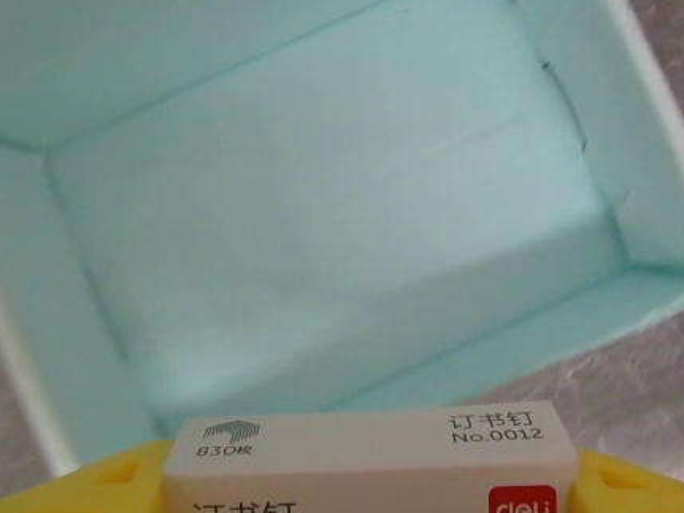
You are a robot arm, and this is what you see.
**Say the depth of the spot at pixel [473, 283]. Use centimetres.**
About 17.3 cm from the camera.

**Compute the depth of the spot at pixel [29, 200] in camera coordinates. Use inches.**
Approximately 6.4 in.

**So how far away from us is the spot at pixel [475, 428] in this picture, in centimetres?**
Depth: 8.3 cm.

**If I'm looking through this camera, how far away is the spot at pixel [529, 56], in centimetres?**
Close to 17.3 cm.

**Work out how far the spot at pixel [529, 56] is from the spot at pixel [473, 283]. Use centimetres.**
Approximately 6.6 cm.

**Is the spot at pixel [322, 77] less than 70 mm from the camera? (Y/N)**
N

